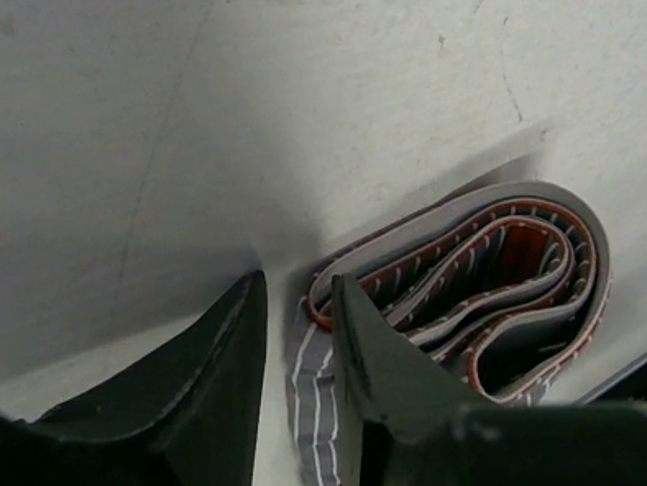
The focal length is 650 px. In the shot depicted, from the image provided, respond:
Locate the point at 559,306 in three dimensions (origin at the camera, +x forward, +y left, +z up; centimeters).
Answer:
(17.4, -6.3, -1.7)

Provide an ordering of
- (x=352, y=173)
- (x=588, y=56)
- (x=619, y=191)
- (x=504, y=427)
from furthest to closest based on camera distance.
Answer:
(x=619, y=191) > (x=588, y=56) > (x=352, y=173) > (x=504, y=427)

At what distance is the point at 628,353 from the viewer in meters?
0.48

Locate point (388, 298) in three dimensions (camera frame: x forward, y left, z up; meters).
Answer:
(0.175, -0.017, -0.015)

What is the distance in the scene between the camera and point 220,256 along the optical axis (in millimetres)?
137

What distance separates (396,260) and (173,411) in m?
0.10

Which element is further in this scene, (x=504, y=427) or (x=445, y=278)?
(x=445, y=278)

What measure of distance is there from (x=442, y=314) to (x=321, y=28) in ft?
0.33

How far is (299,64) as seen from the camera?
0.370 feet

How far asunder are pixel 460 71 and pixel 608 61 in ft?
0.19

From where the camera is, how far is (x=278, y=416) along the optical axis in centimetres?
21.0

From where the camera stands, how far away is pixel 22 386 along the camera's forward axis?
13.0 cm

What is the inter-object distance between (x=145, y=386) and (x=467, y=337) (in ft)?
0.34

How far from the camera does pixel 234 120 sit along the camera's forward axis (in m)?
0.11

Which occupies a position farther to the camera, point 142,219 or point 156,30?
point 142,219

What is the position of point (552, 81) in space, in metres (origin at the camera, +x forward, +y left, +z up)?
(0.164, -0.059, 0.042)

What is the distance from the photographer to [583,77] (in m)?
0.17

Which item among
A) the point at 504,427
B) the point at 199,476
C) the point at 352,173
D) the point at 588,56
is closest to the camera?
the point at 504,427

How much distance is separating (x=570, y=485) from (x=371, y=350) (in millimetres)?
66

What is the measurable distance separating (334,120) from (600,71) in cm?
9.0

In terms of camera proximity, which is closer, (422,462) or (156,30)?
(422,462)

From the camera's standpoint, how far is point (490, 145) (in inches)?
6.61

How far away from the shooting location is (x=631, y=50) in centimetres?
17.5
